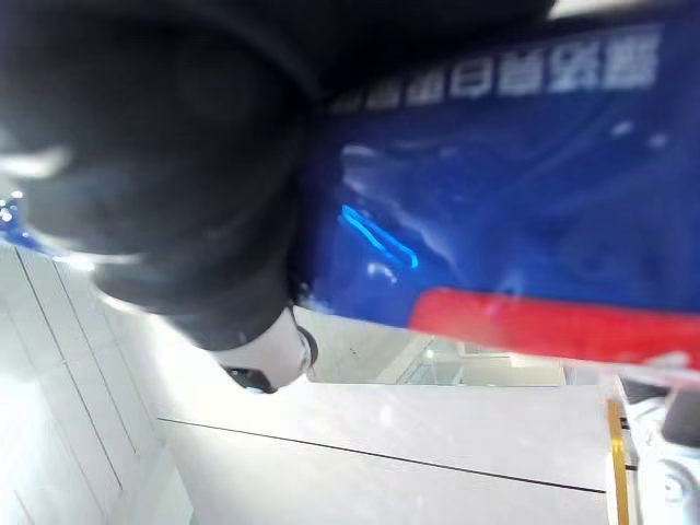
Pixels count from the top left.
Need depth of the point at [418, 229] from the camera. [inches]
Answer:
Close to 2.7in.
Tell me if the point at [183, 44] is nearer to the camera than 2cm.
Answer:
No.
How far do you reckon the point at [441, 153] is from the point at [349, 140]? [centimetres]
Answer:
1.9cm or so.
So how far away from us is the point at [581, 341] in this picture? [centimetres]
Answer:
6.4cm, roughly.
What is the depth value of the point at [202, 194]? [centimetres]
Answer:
It's 6.2cm away.
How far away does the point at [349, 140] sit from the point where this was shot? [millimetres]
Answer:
Estimated at 69mm.
